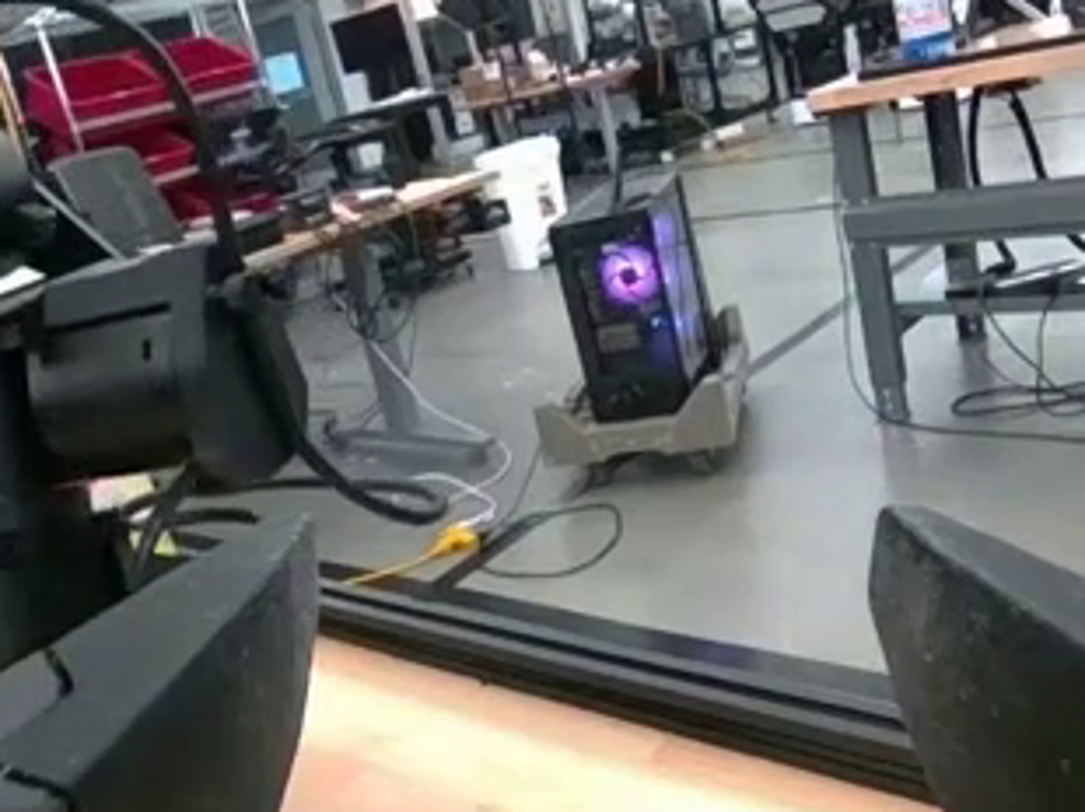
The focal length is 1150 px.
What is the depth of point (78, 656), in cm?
7.4
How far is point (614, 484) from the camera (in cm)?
267.5
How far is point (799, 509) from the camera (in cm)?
232.6
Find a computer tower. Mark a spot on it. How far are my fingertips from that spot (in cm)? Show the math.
Where the fingertips would meet: pixel (593, 555), depth ≈ 10.9 cm
Computer tower: pixel (628, 264), depth ≈ 251.0 cm
Forward = object depth - fingertip depth = 251.0 - 10.9 = 240.1 cm
Right of the fingertips ≈ 30.8 cm
Down from the fingertips ≈ -23.1 cm
Distance = √(forward² + right² + down²) = √(240.1² + 30.8² + (-23.1)²) = 243.2 cm
